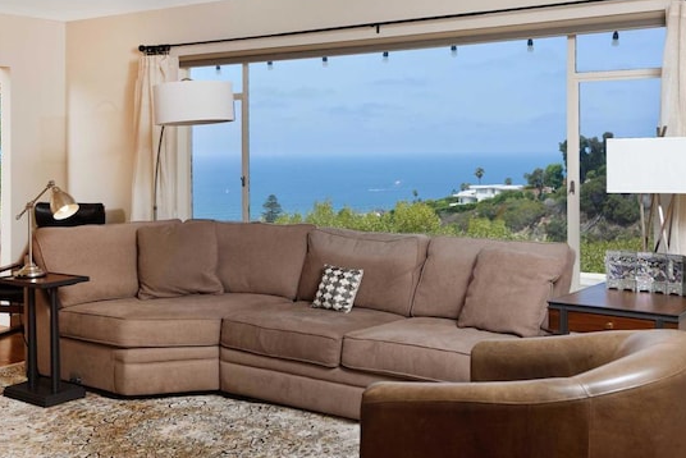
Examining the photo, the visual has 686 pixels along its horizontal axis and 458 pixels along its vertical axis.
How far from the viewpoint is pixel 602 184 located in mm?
4752

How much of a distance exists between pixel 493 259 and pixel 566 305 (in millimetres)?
583

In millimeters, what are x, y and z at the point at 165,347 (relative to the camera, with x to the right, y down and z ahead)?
(-957, 640, 4668)

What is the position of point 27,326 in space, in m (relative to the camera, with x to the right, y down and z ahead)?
(-1.74, 0.54, 4.78)

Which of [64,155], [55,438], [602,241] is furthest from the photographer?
[64,155]

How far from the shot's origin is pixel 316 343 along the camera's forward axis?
14.0 ft

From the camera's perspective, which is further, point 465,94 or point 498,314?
point 465,94

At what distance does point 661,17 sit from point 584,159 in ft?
2.81

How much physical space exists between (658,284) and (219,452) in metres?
2.17

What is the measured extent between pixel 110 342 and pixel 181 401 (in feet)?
1.64

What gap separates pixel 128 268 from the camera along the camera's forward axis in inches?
208

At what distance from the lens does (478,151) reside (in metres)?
5.33

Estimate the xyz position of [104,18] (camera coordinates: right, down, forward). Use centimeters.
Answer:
(-186, -164, 680)

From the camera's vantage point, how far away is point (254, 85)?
6.32m

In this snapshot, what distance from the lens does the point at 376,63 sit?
5.75 metres

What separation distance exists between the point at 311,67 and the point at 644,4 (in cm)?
244

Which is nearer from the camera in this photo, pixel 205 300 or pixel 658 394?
pixel 658 394

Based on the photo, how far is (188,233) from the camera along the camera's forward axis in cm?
541

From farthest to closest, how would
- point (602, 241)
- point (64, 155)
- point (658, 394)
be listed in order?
point (64, 155) > point (602, 241) > point (658, 394)

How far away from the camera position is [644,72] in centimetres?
455

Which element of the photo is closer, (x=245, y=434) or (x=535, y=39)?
(x=245, y=434)

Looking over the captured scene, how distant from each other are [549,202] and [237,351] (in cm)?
198

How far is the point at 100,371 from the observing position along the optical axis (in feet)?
15.7
